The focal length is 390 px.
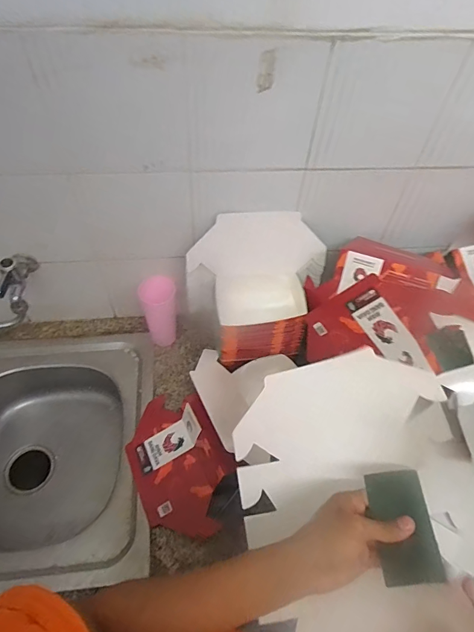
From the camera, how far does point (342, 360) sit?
582 mm

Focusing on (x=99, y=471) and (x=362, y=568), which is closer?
(x=362, y=568)

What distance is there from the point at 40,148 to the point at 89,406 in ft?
1.976

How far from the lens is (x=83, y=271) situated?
88.8 cm

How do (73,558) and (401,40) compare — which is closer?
(401,40)

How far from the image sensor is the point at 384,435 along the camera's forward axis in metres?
0.505

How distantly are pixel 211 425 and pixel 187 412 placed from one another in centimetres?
8.4

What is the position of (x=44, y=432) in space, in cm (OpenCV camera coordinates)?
(-46.7, 28.2, 94.8)

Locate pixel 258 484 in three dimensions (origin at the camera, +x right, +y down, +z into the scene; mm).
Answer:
(29, 226, 523)

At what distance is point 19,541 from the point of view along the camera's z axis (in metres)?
0.842

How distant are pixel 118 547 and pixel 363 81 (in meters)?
0.865

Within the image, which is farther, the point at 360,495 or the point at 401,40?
the point at 401,40

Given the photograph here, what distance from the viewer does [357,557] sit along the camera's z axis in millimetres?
397

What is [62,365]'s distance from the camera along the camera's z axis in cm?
96.0

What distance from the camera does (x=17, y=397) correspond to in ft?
3.097

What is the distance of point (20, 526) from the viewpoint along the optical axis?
0.856 meters

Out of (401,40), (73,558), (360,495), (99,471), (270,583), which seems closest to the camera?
(270,583)

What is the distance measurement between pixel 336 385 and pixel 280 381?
8.4 cm

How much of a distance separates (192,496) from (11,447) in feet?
1.593

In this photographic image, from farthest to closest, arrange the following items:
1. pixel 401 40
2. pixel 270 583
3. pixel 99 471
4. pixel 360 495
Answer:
pixel 99 471 → pixel 401 40 → pixel 360 495 → pixel 270 583

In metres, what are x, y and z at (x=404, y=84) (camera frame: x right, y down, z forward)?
(0.253, -0.349, 0.590)

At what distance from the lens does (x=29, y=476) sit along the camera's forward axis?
2.982ft

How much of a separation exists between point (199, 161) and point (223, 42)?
176 millimetres
